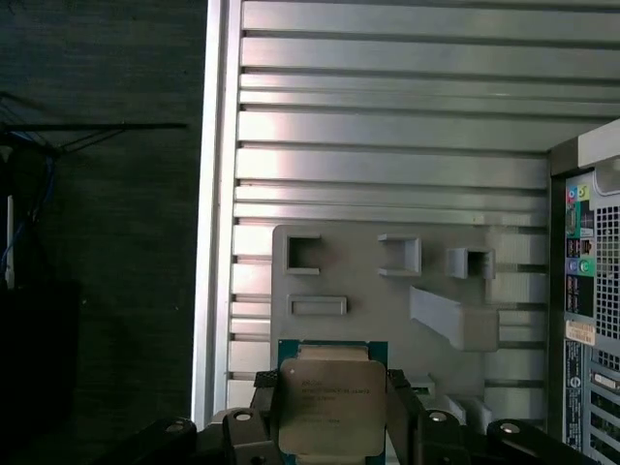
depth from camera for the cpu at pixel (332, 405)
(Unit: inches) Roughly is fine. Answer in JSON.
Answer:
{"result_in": 6}
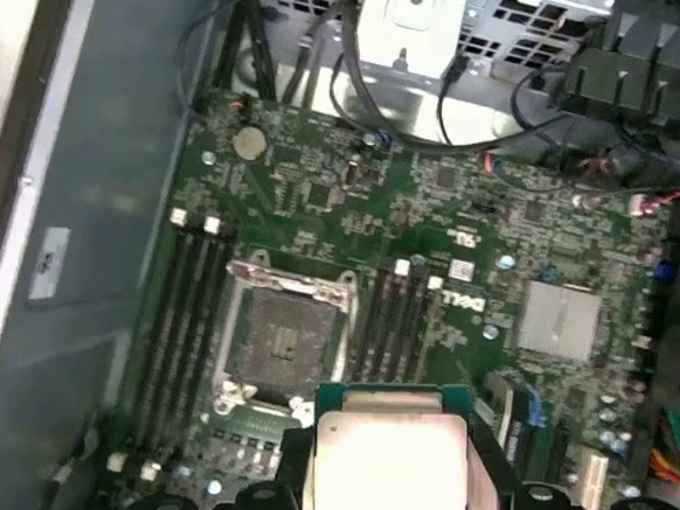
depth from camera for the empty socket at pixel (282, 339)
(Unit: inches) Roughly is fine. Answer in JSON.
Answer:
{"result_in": 13}
